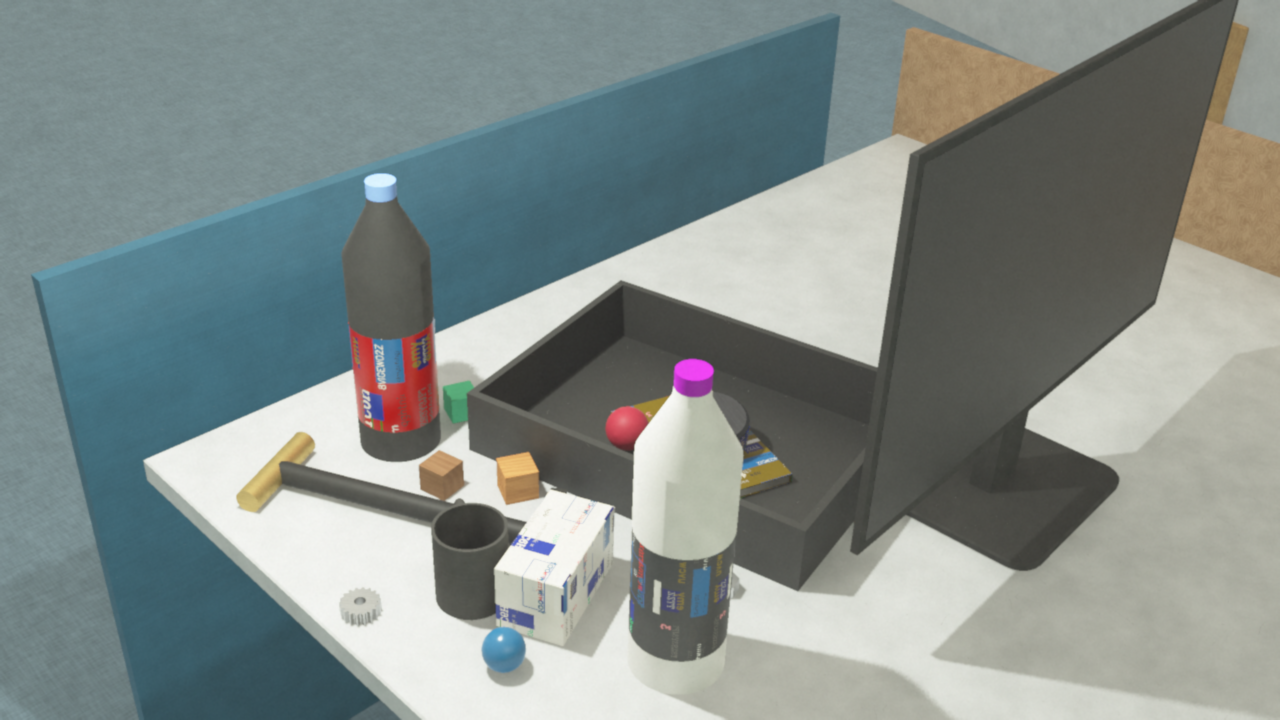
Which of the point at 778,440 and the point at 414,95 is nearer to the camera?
the point at 778,440

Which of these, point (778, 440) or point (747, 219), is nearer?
point (778, 440)

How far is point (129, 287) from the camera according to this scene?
152.5cm

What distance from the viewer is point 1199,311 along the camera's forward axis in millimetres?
1779

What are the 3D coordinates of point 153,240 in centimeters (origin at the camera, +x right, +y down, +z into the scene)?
(-55.0, -13.5, 152.9)

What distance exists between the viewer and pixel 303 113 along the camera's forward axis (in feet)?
13.504

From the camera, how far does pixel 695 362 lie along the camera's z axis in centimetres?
106.2

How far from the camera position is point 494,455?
1455 mm

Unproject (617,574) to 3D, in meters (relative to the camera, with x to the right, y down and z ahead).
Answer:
(-0.022, 0.208, 1.313)

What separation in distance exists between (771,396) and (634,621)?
472 millimetres

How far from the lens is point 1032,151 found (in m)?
1.132

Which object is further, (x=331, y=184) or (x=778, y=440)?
(x=331, y=184)

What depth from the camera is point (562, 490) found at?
1.399m

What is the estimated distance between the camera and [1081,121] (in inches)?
46.77

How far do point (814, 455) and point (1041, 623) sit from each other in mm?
314

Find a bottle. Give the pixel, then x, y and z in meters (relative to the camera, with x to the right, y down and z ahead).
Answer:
[683,538], at (0.035, 0.144, 1.088)

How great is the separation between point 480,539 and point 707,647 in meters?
0.255

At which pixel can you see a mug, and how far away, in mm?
(467, 569), 1220 mm

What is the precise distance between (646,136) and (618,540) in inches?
33.99
